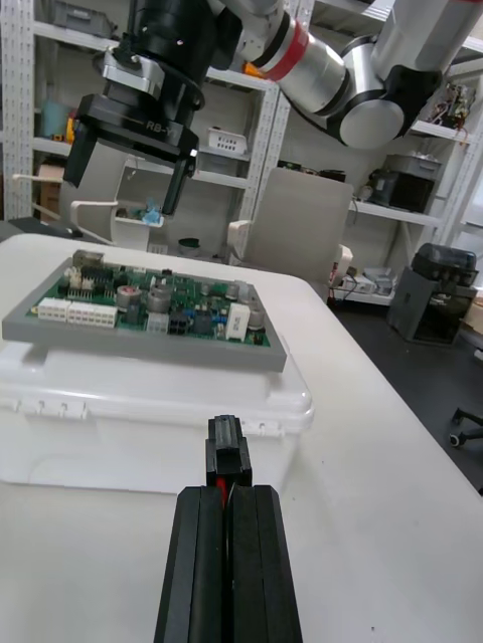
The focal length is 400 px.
**the depth at the surface at <222, 91>?
a: 2.71 m b: 5.70 m**
a

**Find the real distance, not the image one, between the plug @ <227, 457> and the green circuit board @ <151, 300>.
a: 0.12 m b: 0.35 m c: 0.20 m d: 0.07 m**
c

**Determine whether the plug @ <227, 457> is positioned farther from the camera than the surface at <74, 16>.
a: No b: Yes**
a

**What's farther from the viewpoint: the green circuit board @ <151, 300> or the surface at <226, 172>?
a: the green circuit board @ <151, 300> b: the surface at <226, 172>**
b

